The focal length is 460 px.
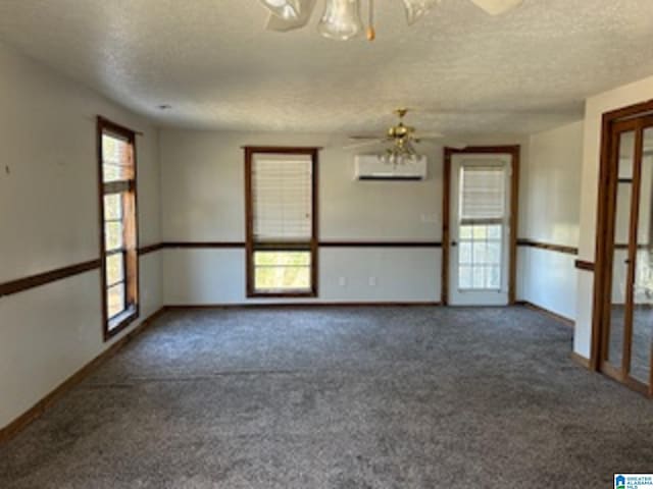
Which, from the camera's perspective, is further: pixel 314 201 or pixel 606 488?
pixel 314 201

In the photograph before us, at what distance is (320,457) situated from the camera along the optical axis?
8.16 ft

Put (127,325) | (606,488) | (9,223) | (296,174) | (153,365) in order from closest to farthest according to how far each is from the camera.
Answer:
(606,488) < (9,223) < (153,365) < (127,325) < (296,174)

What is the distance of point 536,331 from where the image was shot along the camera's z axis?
4.99m

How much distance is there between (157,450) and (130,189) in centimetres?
309

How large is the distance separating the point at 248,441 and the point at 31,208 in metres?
2.03

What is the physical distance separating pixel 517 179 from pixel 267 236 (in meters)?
3.44

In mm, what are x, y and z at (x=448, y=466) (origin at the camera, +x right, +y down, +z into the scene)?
(636, 1158, 2408)

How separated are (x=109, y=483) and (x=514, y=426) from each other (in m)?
2.29

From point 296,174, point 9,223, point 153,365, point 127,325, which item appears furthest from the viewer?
point 296,174

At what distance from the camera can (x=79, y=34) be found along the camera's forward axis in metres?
2.52

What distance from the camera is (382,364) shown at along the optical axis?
155 inches

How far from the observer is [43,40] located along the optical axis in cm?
262

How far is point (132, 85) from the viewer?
11.8 ft

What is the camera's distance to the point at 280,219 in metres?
6.07

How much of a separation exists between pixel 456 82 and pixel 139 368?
3417 mm

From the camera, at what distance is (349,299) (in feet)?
20.4

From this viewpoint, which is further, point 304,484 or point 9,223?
point 9,223

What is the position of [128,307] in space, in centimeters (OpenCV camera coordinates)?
(-209, 66, 487)

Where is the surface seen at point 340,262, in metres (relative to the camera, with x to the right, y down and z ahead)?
(0.18, 0.24, 6.18)

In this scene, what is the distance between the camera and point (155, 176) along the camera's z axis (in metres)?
5.73

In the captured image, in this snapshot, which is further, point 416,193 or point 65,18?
point 416,193

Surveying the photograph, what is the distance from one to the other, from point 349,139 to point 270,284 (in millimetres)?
2194
